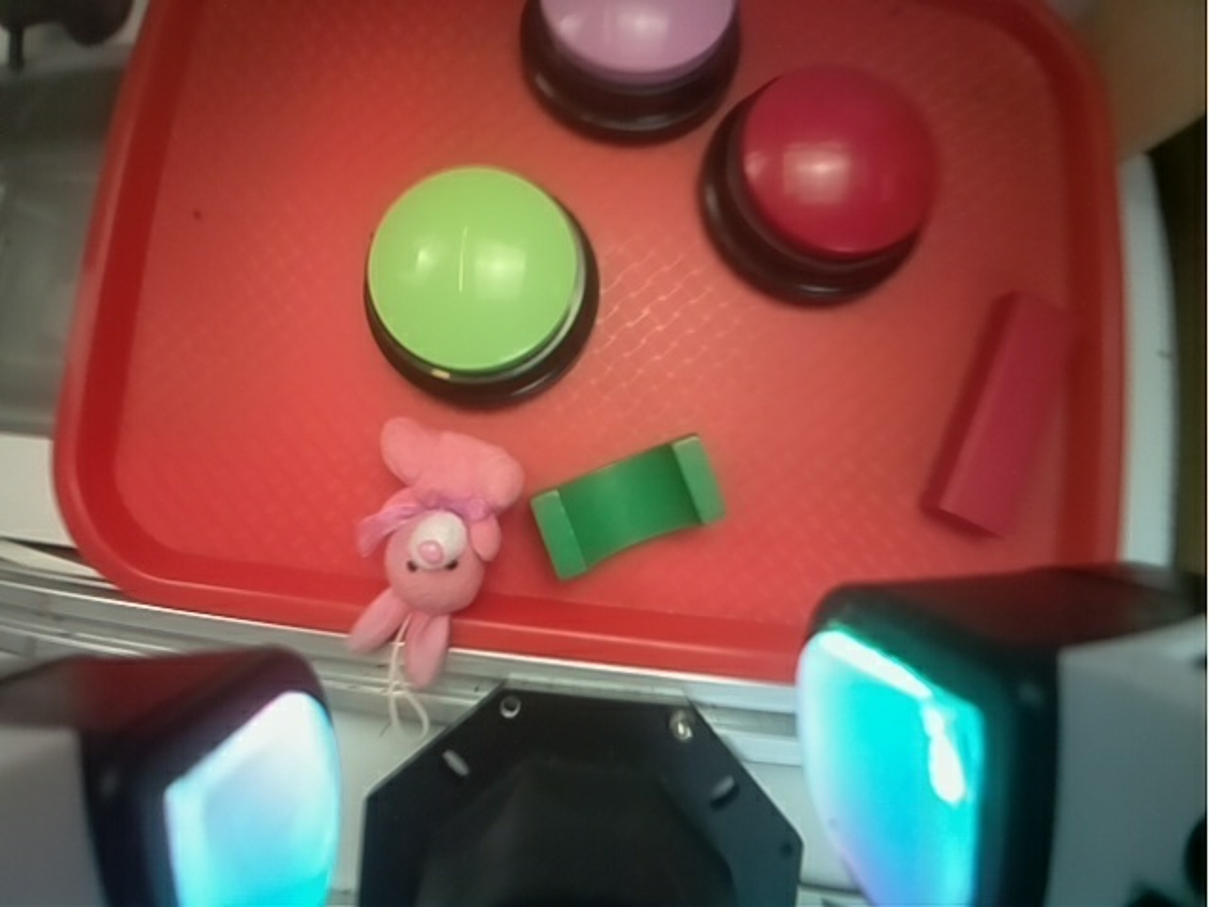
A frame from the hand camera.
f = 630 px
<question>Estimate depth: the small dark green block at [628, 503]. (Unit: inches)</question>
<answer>approximately 8.5 inches</answer>
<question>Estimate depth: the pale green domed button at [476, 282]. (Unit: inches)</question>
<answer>approximately 8.0 inches</answer>
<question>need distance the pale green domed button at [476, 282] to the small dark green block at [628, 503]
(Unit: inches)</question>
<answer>approximately 3.5 inches</answer>
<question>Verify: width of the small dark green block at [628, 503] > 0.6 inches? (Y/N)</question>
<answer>Y</answer>
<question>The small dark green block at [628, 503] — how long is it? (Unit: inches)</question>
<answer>approximately 2.4 inches</answer>
